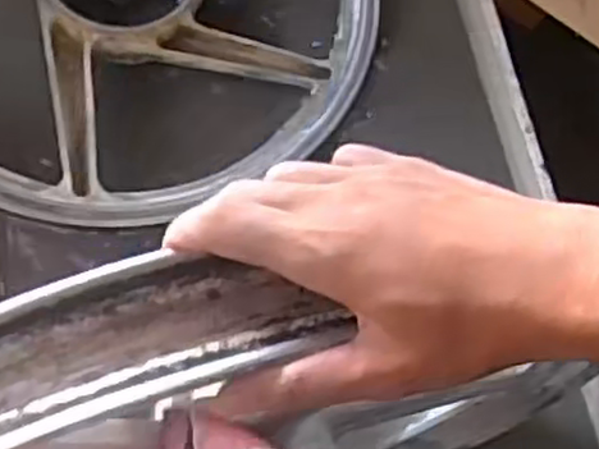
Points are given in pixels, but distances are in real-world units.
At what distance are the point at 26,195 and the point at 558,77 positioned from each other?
0.47 m

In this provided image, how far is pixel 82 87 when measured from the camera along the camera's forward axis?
30.01 inches

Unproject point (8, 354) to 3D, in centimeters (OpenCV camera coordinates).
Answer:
(-9.9, 4.5, 33.0)

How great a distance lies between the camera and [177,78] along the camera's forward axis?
79.7 centimetres

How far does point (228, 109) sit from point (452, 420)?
0.34m

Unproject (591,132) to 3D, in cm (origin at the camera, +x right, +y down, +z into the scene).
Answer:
(27.2, -8.5, 77.5)

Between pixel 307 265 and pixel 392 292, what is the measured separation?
0.097 ft

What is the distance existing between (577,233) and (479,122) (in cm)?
57.0

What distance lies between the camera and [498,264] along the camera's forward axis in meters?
0.28

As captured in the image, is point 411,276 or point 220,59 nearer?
point 411,276

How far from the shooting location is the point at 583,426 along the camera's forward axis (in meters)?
0.66

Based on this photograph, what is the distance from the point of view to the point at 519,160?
684 millimetres

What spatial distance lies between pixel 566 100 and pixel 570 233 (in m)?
0.55

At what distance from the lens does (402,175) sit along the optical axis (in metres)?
0.31

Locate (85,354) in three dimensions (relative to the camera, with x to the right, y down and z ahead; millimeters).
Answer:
(-73, 45, 327)

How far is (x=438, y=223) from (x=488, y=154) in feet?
1.83

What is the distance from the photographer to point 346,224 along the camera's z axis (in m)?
0.29

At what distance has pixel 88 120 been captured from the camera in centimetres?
75.4

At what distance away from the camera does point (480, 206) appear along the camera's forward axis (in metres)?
0.29
